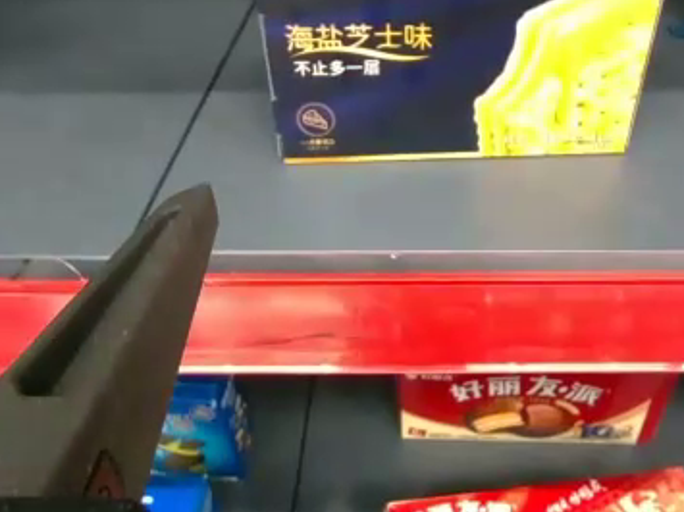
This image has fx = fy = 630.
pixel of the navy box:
459,24
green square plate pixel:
not in the image
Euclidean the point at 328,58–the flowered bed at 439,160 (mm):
flowered bed not visible
